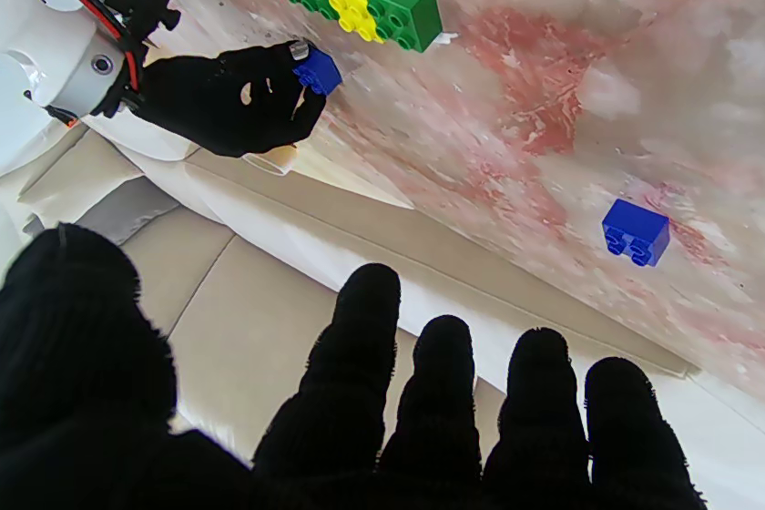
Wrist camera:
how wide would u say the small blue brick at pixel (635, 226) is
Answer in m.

0.038

